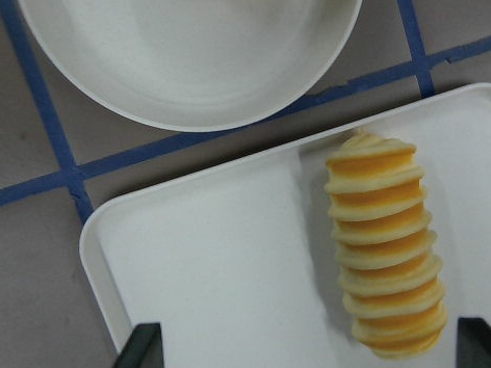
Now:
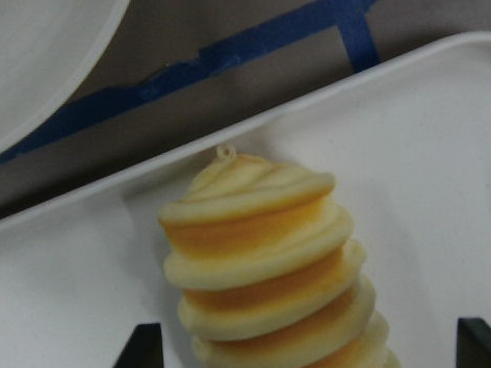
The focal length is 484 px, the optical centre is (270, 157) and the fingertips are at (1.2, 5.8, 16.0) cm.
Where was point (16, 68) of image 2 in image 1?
[265, 80]
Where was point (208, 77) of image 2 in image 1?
[350, 94]
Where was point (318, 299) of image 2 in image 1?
[409, 202]
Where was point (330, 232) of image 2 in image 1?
[415, 171]
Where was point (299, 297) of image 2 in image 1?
[401, 199]
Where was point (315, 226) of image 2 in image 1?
[409, 166]
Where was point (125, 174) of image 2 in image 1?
[307, 139]
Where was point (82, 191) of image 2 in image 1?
[285, 146]
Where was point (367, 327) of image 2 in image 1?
[427, 228]
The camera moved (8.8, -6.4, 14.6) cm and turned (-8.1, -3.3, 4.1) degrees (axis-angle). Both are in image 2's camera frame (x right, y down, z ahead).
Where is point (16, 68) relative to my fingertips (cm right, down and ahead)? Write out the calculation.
Match in image 1: (265, 80)
Lens distortion: small
Without the rotation = (265, 80) rotated by (8.1, 3.3, -4.1) degrees = (285, 7)
Disparity in x = 285 - 16 = 269 px
Pixels from centre = 285 - 270 = 15 px
Depth = (focal length × move right - pixels from centre × move ahead) / disparity = (484 × 8.8 - 15 × 14.6) / 269 = (4259.2 - 219) / 269 = 4040.2 / 269 = 15.0 cm
Right of the camera = (x - centre x) × depth / focal length = (16 - 270) × 15.0 / 484 = -7.9 cm
Down from the camera = (y - centre y) × depth / focal length = (68 - 157) × 15.0 / 484 = -2.8 cm
Offset = (right, down, depth) - fingertips = (-7.9, -2.8, 15.0) - (1.2, 5.8, 16.0) = (-9.1, -8.6, -1.0) cm
Between the fingers? no
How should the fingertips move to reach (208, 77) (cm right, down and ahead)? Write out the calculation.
Match in image 1: (350, 94)
Lens distortion: small
Without the rotation = (350, 94) rotated by (8.1, 3.3, -4.1) degrees = (374, 15)
Disparity in x = 374 - 208 = 166 px
Pixels from centre = 374 - 270 = 104 px
Depth = (focal length × move right - pixels from centre × move ahead) / disparity = (484 × 8.8 - 104 × 14.6) / 166 = (4259.2 - 1518.4) / 166 = 2740.8 / 166 = 16.5 cm
Right of the camera = (x - centre x) × depth / focal length = (208 - 270) × 16.5 / 484 = -2.1 cm
Down from the camera = (y - centre y) × depth / focal length = (77 - 157) × 16.5 / 484 = -2.7 cm
Offset = (right, down, depth) - fingertips = (-2.1, -2.7, 16.5) - (1.2, 5.8, 16.0) = (-3.3, -8.5, 0.5) cm
Between the fingers? no
